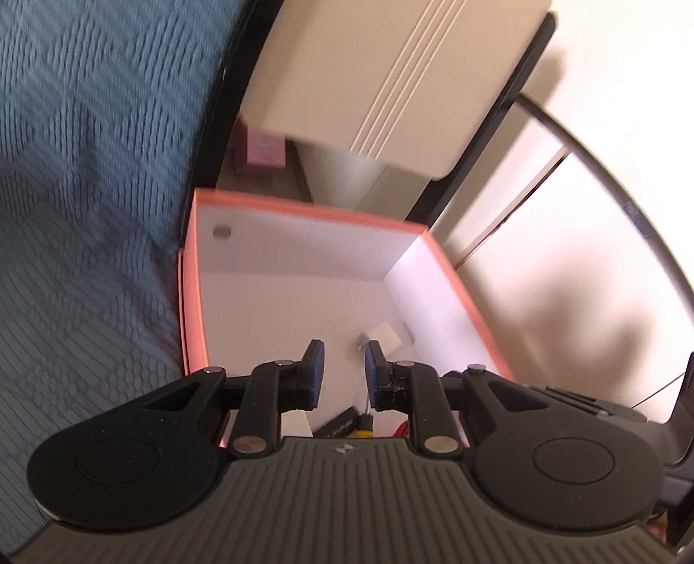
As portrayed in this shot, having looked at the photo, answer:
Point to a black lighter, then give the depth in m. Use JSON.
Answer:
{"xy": [343, 427], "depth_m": 0.328}

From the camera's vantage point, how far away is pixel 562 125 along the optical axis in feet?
1.416

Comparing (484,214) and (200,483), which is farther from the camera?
(484,214)

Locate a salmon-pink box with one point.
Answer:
(190, 304)

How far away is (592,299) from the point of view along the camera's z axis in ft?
1.293

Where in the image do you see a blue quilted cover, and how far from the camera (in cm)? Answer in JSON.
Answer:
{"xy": [86, 173], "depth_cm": 25.6}

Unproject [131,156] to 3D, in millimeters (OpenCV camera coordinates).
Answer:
(-226, -123, 269)

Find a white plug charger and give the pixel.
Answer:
[381, 336]

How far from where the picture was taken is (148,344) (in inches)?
11.19

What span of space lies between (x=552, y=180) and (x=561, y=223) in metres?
0.073

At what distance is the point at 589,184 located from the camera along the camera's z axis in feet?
1.281

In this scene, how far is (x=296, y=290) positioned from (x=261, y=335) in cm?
8.5

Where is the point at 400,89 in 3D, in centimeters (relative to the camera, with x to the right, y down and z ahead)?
(6.0, -20.8, 32.0)

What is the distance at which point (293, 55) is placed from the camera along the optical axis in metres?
0.248

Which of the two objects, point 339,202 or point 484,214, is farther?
point 339,202

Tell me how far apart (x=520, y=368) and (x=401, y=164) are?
15.76 inches

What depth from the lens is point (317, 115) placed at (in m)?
0.306

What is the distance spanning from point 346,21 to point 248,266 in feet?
0.996

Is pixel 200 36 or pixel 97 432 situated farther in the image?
pixel 200 36

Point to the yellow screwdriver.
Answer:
[366, 431]

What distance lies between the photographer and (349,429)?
330 mm

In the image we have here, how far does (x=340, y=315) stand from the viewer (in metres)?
0.456
